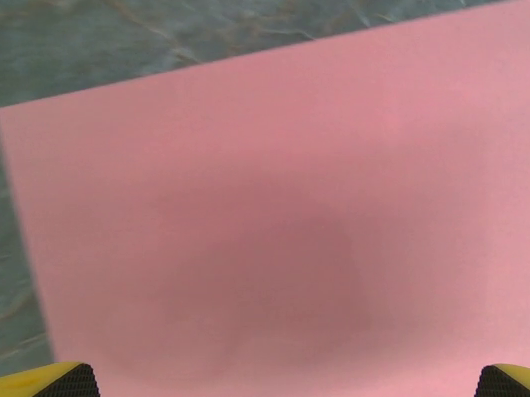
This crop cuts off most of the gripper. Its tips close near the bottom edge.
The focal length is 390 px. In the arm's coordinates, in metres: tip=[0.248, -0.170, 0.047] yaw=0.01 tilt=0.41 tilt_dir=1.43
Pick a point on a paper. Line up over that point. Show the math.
Paper: at (289, 244)
Where the gripper would land: (280, 334)
Error right in the image ≈ 0.003 m
Error up in the image ≈ 0.030 m
Image right, in the arm's axes = (cos(yaw), sin(yaw)) = (cos(0.01), sin(0.01)) = (1.000, 0.010)
Image up, in the arm's axes = (-sin(yaw), cos(yaw)) = (-0.010, 1.000)
Move = error right × image right + error up × image up = 0.003 × (1.000, 0.010) + 0.030 × (-0.010, 1.000) = (0.003, 0.030) m
Target = tip + move = (0.248, -0.170) + (0.003, 0.030) = (0.251, -0.140) m
Length of the move = √(0.003² + 0.030²) = 0.030 m
Lined up before moving (within 0.02 m)? 0.030 ≥ 0.02, so no
